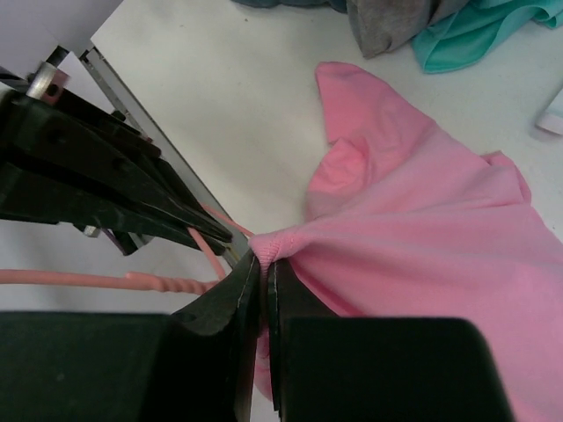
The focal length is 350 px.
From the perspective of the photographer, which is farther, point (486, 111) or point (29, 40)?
point (29, 40)

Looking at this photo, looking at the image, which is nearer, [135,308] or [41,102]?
[41,102]

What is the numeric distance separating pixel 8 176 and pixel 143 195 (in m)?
0.060

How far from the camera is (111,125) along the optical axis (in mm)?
206

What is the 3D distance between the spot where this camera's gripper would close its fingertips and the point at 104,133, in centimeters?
11.7

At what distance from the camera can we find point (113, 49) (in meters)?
0.608

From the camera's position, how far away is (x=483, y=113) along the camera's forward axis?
1.233 feet

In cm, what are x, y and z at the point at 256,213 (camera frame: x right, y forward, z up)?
(-3.3, 44.9, 0.4)

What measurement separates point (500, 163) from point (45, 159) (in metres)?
0.378

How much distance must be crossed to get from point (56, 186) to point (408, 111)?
0.353 metres

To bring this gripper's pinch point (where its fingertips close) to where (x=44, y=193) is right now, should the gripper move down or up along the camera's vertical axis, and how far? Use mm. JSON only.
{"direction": "up", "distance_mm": 27}

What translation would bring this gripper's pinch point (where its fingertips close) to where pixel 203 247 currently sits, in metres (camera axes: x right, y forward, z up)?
(-0.042, 0.063, -0.003)

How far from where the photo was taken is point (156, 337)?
0.032 metres

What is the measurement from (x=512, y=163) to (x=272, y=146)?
0.901ft

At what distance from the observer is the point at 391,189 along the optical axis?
0.350m

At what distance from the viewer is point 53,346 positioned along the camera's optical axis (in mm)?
31

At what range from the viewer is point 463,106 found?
38.5 cm

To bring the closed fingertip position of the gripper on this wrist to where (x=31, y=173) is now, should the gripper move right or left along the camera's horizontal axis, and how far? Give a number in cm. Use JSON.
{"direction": "left", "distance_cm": 10.8}

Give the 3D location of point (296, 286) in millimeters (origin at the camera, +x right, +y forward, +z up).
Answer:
(4, 99, -20)

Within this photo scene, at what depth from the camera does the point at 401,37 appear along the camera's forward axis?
1.275 feet

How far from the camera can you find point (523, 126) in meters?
0.360

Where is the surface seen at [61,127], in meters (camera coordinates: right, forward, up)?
(-0.101, 0.157, 0.041)

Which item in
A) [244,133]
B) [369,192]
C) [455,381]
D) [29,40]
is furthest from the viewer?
[29,40]

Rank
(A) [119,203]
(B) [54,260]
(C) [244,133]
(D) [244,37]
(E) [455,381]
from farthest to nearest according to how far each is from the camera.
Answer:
(B) [54,260] > (D) [244,37] > (C) [244,133] > (A) [119,203] > (E) [455,381]

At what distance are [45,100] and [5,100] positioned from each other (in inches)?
0.59

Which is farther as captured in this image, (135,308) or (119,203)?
(135,308)

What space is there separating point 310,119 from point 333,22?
141 mm
